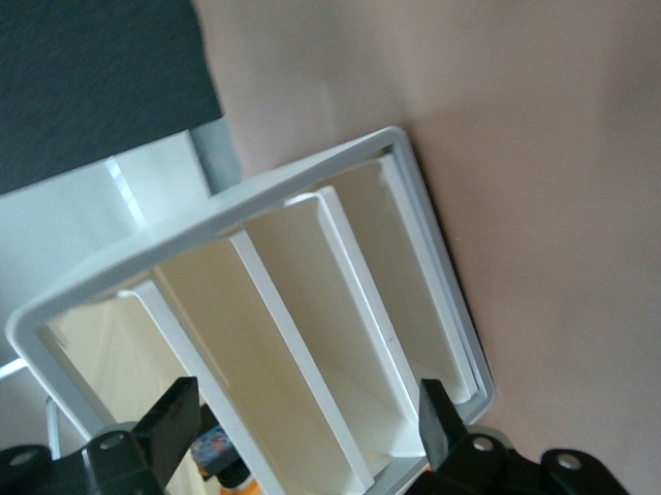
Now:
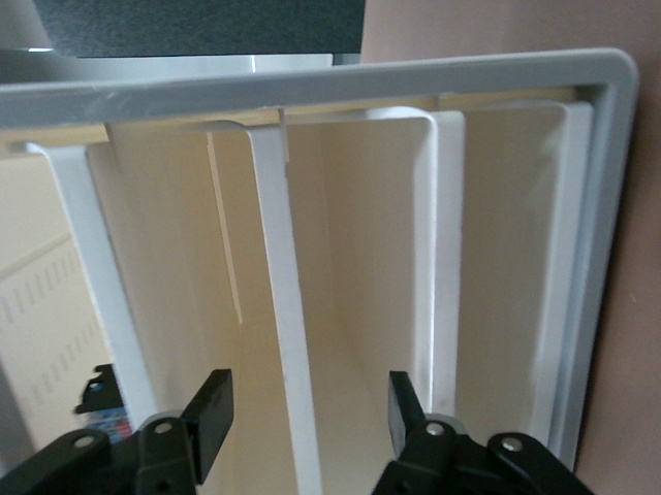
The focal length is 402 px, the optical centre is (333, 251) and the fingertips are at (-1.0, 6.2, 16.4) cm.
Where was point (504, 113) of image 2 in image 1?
[352, 172]
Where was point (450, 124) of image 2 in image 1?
[328, 194]
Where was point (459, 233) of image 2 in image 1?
[357, 245]
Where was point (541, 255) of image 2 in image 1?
[405, 236]
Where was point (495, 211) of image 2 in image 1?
[372, 222]
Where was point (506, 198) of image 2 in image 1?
[374, 213]
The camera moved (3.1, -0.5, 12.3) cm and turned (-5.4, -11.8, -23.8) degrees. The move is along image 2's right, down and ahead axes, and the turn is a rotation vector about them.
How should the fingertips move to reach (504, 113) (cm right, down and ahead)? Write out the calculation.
In image 1: (352, 172)
Lens distortion: small
Without the rotation = (352, 172) rotated by (5.4, 11.8, 23.8) degrees = (477, 162)
Shift in y = 162 - 113 = 49 px
Pixels from centre = 162 - 251 = -89 px
Depth = (focal length * move down - pixels from centre * move ahead) / shift = (402 * (-0.5) - (-89) * 12.3) / 49 = (-201 - (-1094.7)) / 49 = 893.7 / 49 = 18.2 cm
Right of the camera = (x - centre x) * depth / focal length = (504 - 333) * 18.2 / 402 = 7.7 cm
Down from the camera = (y - centre y) * depth / focal length = (113 - 251) * 18.2 / 402 = -6.2 cm
From the fingertips = (right, down, depth) - fingertips = (7.7, -6.2, 18.2) - (-1.0, 6.2, 16.4) = (8.7, -12.4, 1.8) cm
Between the fingers? no
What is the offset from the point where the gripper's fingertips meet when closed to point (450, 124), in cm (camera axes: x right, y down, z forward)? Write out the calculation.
In image 1: (328, 194)
Lens distortion: small
Without the rotation = (328, 194) rotated by (5.4, 11.8, 23.8) degrees = (443, 174)
Shift in y = 174 - 124 = 50 px
Pixels from centre = 174 - 251 = -77 px
Depth = (focal length * move down - pixels from centre * move ahead) / shift = (402 * (-0.5) - (-77) * 12.3) / 50 = (-201 - (-947.1)) / 50 = 746.1 / 50 = 14.9 cm
Right of the camera = (x - centre x) * depth / focal length = (450 - 333) * 14.9 / 402 = 4.3 cm
Down from the camera = (y - centre y) * depth / focal length = (124 - 251) * 14.9 / 402 = -4.7 cm
From the fingertips = (right, down, depth) - fingertips = (4.3, -4.7, 14.9) - (-1.0, 6.2, 16.4) = (5.3, -10.9, -1.5) cm
Between the fingers? no
